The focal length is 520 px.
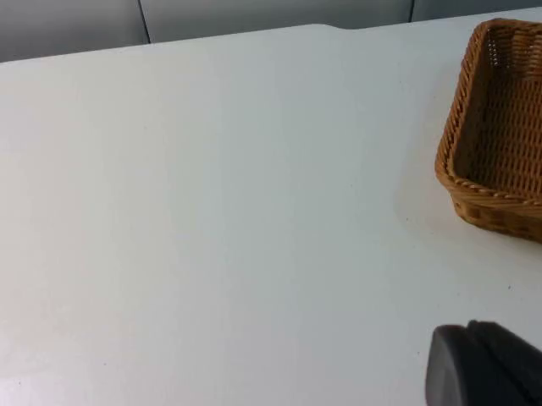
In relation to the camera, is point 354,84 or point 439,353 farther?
point 354,84

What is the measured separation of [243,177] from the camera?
55.0cm

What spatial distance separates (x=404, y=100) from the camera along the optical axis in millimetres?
620

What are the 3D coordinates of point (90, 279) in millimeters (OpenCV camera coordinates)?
(-167, 61, 475)

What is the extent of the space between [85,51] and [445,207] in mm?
591

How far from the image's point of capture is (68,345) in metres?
0.433

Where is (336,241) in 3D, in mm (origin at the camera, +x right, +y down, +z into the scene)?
(58, 27, 486)

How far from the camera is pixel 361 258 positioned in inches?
18.57

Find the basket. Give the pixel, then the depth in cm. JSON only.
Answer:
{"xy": [449, 169], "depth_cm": 47.7}

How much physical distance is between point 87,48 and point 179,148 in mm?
316

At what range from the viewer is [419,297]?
0.441 metres

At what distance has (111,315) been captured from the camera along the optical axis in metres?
0.449

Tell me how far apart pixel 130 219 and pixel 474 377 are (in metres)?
0.469

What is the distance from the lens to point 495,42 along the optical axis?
2.031 ft

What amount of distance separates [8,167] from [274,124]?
30.2 centimetres

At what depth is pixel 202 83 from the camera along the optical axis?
0.670m

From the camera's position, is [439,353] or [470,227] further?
[470,227]

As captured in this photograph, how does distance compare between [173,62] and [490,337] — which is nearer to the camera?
[490,337]
